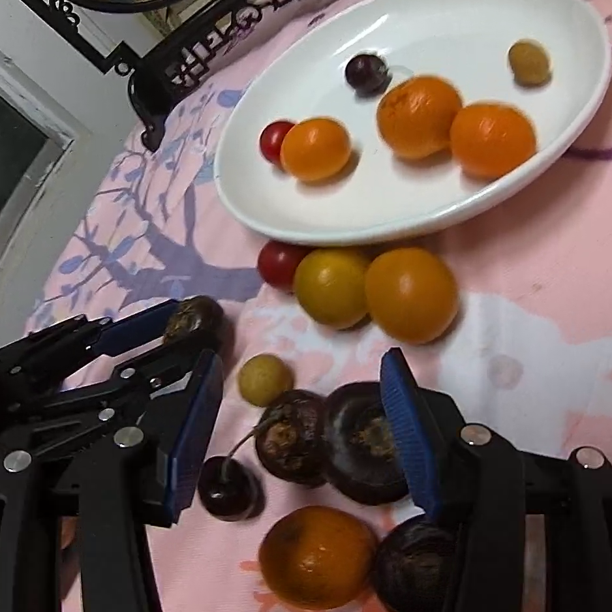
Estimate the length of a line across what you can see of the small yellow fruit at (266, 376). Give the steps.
Physical span ≈ 2.6 cm
Opposite edges: (240, 394), (287, 363)
Span in the image = √((287 - 240)² + (394 - 363)²) = 56 px
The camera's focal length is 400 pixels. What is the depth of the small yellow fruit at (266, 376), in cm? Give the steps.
Depth = focal length · physical span / span in the image = 400 · 2.6 / 56 = 18.6 cm
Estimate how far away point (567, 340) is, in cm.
12.1
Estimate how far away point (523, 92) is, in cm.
18.0
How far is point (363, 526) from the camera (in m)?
0.114
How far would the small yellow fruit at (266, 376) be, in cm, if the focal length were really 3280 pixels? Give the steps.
Depth = focal length · physical span / span in the image = 3280 · 2.6 / 56 = 152.3 cm
